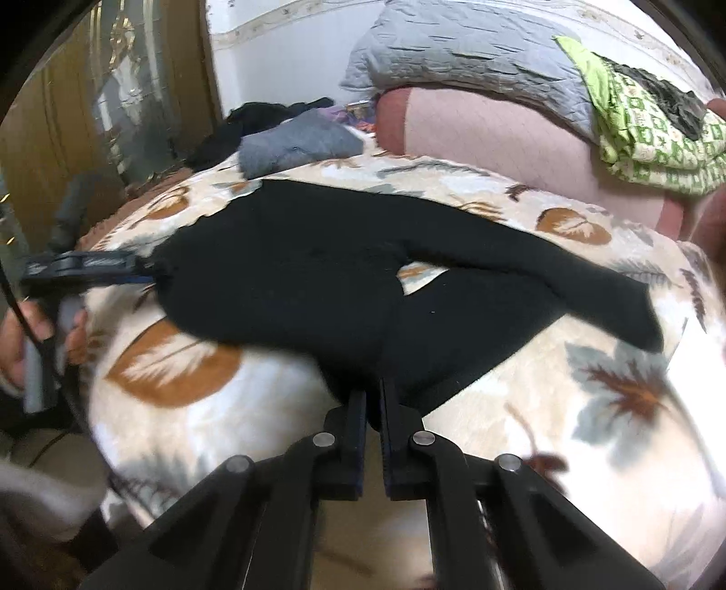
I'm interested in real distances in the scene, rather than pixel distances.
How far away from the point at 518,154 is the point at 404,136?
0.839 feet

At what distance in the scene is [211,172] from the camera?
0.541 meters

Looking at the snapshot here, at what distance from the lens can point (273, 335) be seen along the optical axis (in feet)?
0.637

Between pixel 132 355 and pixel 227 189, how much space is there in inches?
12.48

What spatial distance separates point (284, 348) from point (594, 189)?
62.1 cm

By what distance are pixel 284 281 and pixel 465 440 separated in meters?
0.183

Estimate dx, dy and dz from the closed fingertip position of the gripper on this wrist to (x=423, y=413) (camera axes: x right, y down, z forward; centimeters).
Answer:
(3.2, 2.7, 3.6)

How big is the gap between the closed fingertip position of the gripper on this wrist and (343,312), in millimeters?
83

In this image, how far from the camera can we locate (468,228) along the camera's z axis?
0.278 m

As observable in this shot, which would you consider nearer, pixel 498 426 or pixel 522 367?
pixel 498 426

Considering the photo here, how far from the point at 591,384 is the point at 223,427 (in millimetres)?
277

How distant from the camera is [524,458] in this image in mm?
139

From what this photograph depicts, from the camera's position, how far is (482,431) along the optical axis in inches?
6.10

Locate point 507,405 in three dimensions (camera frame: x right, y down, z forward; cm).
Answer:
(9.4, 6.3, 16.6)

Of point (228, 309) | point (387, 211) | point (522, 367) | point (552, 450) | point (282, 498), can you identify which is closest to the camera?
point (282, 498)

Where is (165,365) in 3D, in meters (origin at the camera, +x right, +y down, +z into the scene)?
(-0.177, 0.045, 0.191)

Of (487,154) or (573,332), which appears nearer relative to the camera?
(573,332)

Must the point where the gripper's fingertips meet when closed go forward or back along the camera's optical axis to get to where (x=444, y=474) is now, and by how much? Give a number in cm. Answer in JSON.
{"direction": "back", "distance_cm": 6.7}

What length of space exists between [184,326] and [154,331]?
0.150 ft

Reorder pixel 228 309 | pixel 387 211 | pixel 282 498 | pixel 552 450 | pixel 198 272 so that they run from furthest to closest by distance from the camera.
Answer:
pixel 387 211 → pixel 198 272 → pixel 228 309 → pixel 552 450 → pixel 282 498

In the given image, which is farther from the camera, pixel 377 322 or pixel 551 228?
pixel 551 228

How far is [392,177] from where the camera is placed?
1.398ft

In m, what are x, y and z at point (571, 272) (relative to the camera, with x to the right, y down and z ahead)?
(0.206, -0.040, 0.229)

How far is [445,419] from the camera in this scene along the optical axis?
163 millimetres

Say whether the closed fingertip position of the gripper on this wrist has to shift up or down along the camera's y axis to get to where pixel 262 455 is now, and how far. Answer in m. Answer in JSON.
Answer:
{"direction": "down", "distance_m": 0.051}

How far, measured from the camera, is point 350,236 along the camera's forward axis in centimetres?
27.5

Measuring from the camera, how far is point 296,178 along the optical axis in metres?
0.433
